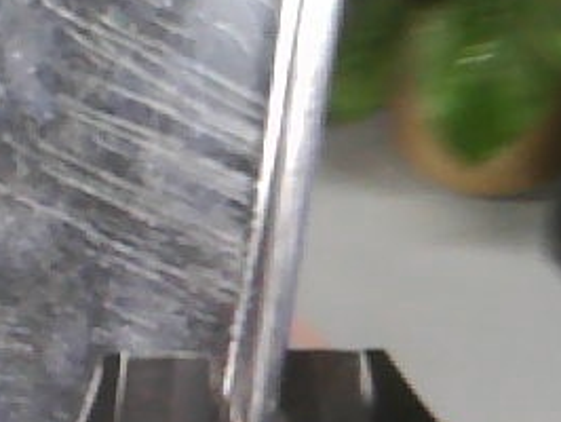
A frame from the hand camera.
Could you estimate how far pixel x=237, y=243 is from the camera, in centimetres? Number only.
15.1
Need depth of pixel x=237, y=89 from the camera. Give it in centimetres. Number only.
14.8
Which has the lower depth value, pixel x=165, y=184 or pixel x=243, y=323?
pixel x=243, y=323
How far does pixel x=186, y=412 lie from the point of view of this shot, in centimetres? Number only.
10.9
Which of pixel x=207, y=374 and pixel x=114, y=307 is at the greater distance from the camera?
pixel x=114, y=307
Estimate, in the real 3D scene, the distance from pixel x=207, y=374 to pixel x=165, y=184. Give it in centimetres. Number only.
4.4
